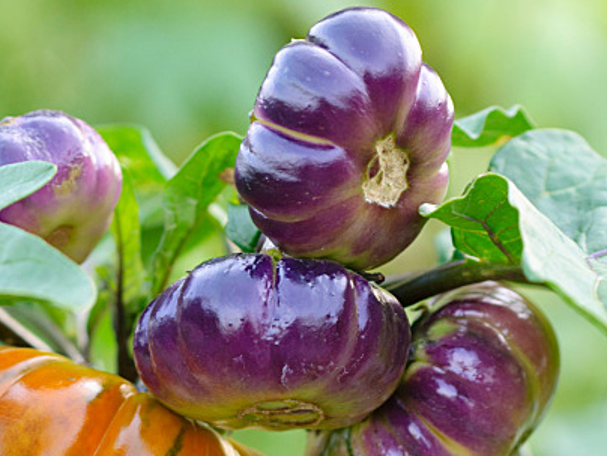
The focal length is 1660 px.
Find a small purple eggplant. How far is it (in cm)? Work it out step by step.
Pixel: (271, 342)
Edge pixels: (135, 342), (406, 345)
Span in the image = sqrt((406 - 135)^2 + (345 - 342)^2) = 271 px
Actual span: about 4.1 cm
Depth = focal length * actual span / span in the image = 1660 * 4.1 / 271 = 25.1 cm
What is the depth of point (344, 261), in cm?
25.9
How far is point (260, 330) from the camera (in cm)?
25.1
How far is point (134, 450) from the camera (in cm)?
26.2
